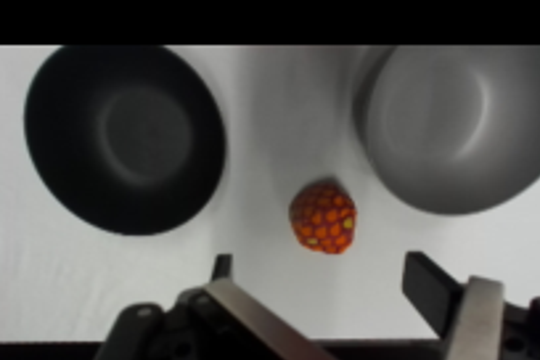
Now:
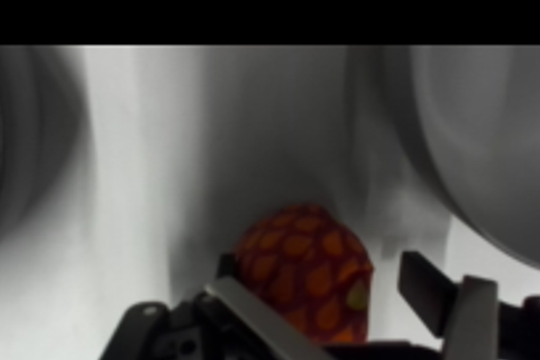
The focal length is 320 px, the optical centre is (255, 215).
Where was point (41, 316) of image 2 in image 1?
[197, 235]
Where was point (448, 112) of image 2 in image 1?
[395, 141]
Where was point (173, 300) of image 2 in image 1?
[259, 229]
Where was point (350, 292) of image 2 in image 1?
[341, 220]
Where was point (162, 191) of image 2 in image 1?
[258, 177]
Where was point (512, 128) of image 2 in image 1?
[426, 149]
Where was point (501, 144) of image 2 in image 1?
[421, 156]
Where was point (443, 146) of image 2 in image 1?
[391, 157]
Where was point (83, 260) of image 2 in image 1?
[219, 209]
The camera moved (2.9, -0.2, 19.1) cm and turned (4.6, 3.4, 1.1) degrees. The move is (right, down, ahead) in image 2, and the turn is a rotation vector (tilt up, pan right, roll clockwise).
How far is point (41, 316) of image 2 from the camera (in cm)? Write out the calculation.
In image 1: (197, 235)
Lens distortion: small
Without the rotation = (197, 235) rotated by (-4.6, -3.4, -1.1) degrees = (177, 263)
Parallax in x = 177 - 41 = 136 px
Pixels from centre = 177 - 255 = -78 px
Depth = (focal length × move right - pixels from centre × move ahead) / parallax = (320 × 2.9 - (-78) × 19.1) / 136 = (928 - (-1489.8)) / 136 = 2417.8 / 136 = 17.8 cm
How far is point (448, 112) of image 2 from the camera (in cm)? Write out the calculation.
In image 1: (395, 141)
Lens distortion: small
Without the rotation = (395, 141) rotated by (-4.6, -3.4, -1.1) degrees = (370, 167)
Parallax in x = 370 - 448 = -78 px
Pixels from centre = 370 - 255 = 115 px
Depth = (focal length × move right - pixels from centre × move ahead) / parallax = (320 × 2.9 - 115 × 19.1) / (-78) = (928 - 2196.5) / (-78) = -1268.5 / (-78) = 16.3 cm
